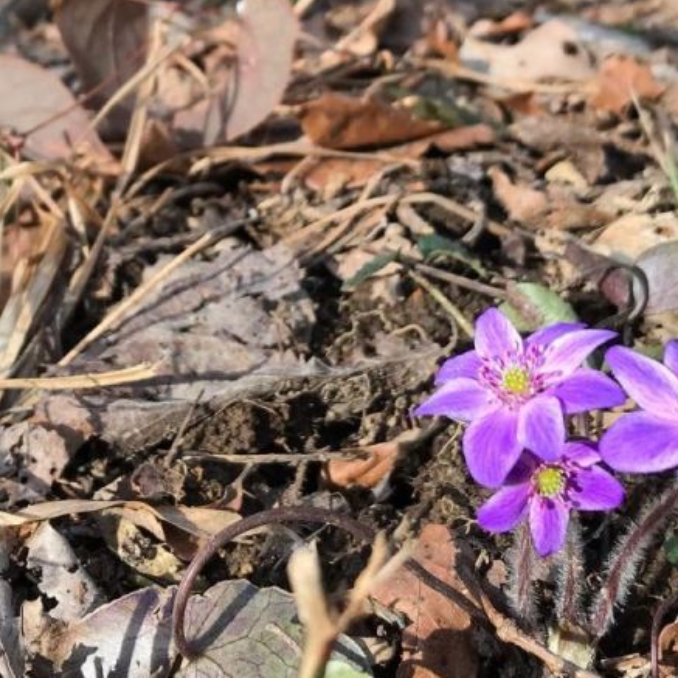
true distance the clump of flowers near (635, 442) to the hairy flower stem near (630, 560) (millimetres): 22
